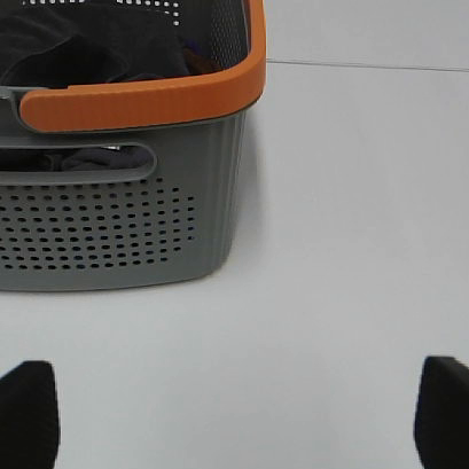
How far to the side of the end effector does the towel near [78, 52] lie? 13.1cm left
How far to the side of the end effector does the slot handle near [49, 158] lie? 12.8cm left
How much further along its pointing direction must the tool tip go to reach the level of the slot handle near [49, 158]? 30.0cm
